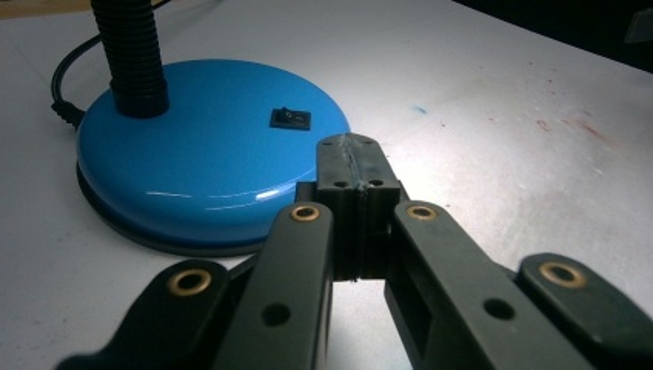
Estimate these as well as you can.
For this image, determine the depth of the small black rocker switch at (x=290, y=117). Measure in centimeters.
The small black rocker switch at (x=290, y=117) sits about 17.8 cm away.
The spot at pixel (x=3, y=111) or the spot at pixel (x=88, y=315), farther from camera?
The more distant is the spot at pixel (x=3, y=111).
For this photo, is the spot at pixel (x=143, y=30) or the spot at pixel (x=274, y=96) closer to the camera?
The spot at pixel (x=143, y=30), by the look of it.
Work out whether the spot at pixel (x=505, y=77) or the spot at pixel (x=46, y=252) is the more distant one.
The spot at pixel (x=505, y=77) is deeper.
From where this photo was taken, how far away is the spot at pixel (x=136, y=137), in centimeters?
I'd say 15.4 cm.
Report the point-to-point distance between the small black rocker switch at (x=290, y=117) and the spot at pixel (x=46, y=252). Measure in centimeters.
Straight line: 12.1 cm.
Determine the distance from the spot at pixel (x=136, y=137) to the spot at pixel (x=505, y=77). Measure in centimeters.
roughly 32.7 cm
